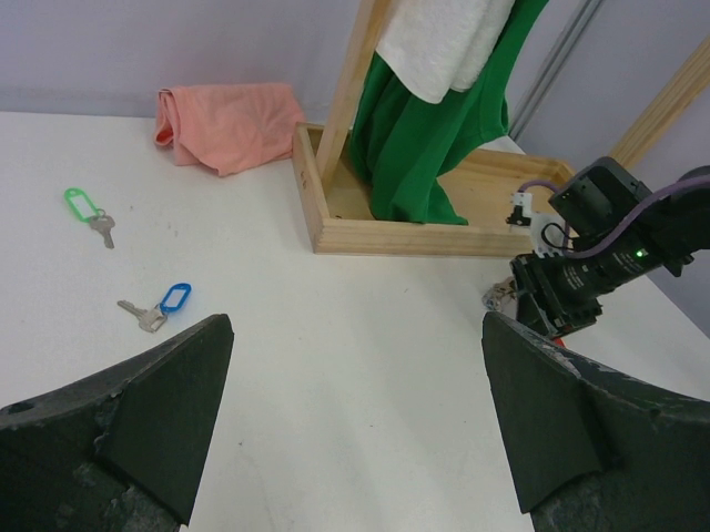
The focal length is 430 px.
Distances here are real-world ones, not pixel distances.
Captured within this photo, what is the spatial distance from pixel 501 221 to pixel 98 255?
0.599 m

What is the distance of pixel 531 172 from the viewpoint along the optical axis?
2.837 feet

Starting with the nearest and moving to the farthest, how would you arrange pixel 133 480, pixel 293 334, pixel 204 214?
pixel 133 480
pixel 293 334
pixel 204 214

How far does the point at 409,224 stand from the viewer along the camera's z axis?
1.900 feet

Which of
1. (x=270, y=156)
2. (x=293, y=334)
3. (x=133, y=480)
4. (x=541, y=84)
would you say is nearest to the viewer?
(x=133, y=480)

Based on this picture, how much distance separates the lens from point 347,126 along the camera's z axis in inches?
21.35

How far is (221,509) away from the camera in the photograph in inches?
13.52

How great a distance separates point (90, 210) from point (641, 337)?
30.56 inches

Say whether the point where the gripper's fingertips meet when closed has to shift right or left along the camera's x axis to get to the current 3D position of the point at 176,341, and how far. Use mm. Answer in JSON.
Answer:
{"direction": "left", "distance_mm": 46}

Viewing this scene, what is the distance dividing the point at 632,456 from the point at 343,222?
48.7 centimetres

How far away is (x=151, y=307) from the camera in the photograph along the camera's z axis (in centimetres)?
44.3

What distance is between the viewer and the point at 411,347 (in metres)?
0.510

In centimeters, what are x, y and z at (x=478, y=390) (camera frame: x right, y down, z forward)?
(13.5, 14.5, 49.7)

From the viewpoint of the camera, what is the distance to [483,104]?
452 millimetres

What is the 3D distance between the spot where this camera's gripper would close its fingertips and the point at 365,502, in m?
0.299

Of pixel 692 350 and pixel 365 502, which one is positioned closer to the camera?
pixel 365 502

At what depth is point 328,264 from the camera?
1.834 feet

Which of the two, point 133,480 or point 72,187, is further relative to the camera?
point 72,187

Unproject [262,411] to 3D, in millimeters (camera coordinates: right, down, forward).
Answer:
(-93, 138, 406)

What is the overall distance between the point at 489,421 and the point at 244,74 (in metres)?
0.621

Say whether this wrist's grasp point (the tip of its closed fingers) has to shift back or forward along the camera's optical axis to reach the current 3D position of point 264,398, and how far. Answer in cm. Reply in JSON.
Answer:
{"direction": "forward", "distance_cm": 26.6}

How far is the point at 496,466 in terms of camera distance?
1.444 feet

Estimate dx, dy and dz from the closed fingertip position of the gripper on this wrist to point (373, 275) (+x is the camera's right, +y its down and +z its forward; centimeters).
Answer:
(1.8, -0.6, 42.1)

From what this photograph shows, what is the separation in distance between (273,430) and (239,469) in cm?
4.4

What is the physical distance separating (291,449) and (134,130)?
1.654 feet

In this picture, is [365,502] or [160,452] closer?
[160,452]

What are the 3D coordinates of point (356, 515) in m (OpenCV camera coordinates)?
(-0.004, 0.216, 0.370)
